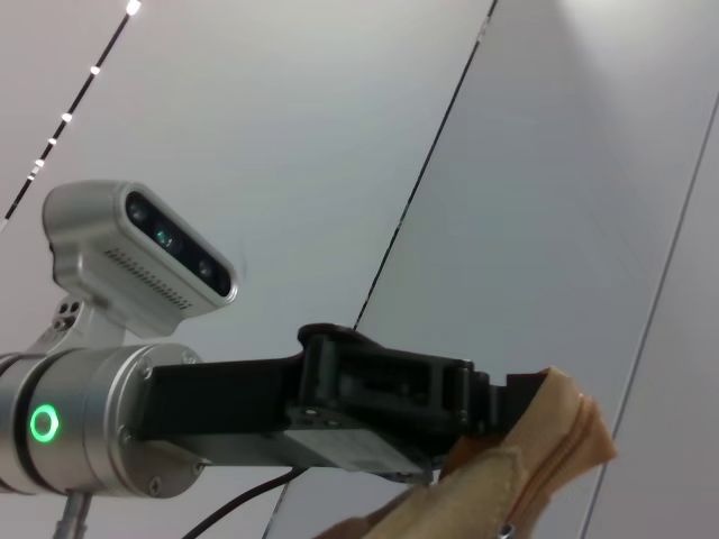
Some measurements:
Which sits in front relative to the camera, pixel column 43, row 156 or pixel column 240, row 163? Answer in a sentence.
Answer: Pixel column 43, row 156 is nearer the lens.
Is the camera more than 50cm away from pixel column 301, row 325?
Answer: yes
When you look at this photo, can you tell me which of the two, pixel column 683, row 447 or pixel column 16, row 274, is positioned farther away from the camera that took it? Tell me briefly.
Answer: Farther: pixel column 16, row 274
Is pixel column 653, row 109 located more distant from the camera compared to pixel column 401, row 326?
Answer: no
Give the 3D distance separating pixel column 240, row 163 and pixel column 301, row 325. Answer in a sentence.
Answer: It's about 21.2cm.
